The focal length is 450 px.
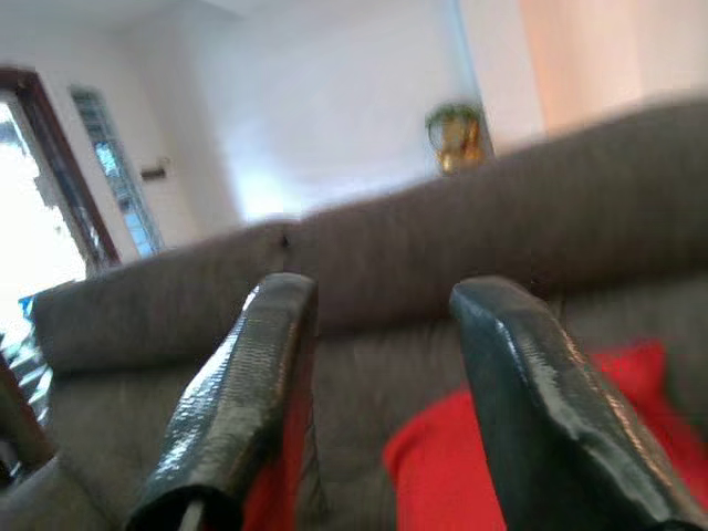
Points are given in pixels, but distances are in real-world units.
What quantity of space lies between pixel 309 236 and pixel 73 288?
0.56 m

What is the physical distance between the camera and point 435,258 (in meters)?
0.63

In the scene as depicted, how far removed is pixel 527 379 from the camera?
63 mm

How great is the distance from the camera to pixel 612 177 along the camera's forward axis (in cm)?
55.4

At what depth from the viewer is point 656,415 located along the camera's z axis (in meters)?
0.50

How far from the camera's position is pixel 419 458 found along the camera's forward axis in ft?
2.01

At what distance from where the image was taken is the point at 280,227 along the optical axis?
2.572ft

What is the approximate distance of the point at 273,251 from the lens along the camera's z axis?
76.0 cm

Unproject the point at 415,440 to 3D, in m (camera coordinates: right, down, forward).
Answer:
(0.083, 0.252, 0.640)

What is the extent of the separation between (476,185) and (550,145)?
0.11 metres

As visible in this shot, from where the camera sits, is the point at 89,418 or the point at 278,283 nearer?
the point at 278,283

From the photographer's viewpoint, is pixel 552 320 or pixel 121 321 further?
pixel 121 321

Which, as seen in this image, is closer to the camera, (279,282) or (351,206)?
(279,282)

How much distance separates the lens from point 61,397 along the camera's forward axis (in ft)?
3.13

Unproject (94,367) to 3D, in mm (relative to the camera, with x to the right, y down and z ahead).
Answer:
(-541, 212, 917)

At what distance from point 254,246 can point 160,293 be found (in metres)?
0.21

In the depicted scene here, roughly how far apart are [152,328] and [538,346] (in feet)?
2.89
